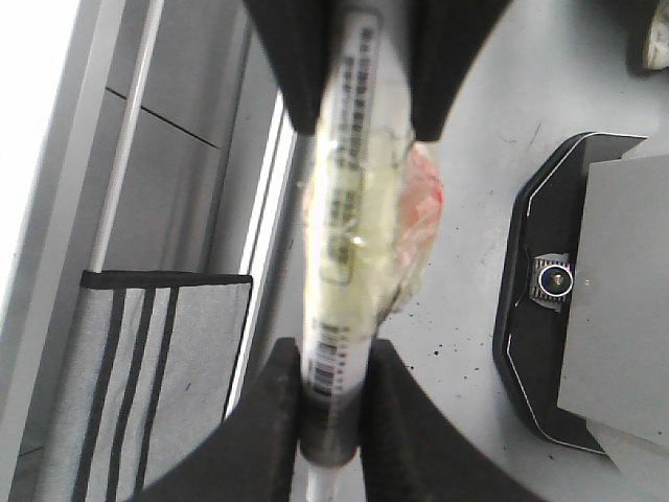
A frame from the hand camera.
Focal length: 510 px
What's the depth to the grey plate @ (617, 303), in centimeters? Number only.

66.1

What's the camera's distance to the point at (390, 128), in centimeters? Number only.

7.5

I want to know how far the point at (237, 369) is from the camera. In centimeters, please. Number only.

64.5

